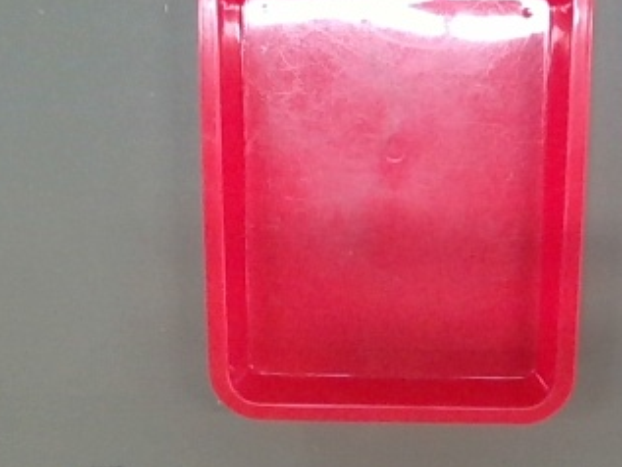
The real-world distance between pixel <185, 316> and pixel <250, 175> is approximately 120 mm.
Relative to the camera, pixel <416, 277> sits at a depth of 562 mm.
The z-distance from the camera to pixel <250, 175> is 565 mm.
Pixel <26, 157> lies at roughly 588 mm from the camera.
The depth of pixel <81, 97> is 574 mm.
From the lens, pixel <444, 152> is about 542 mm away.
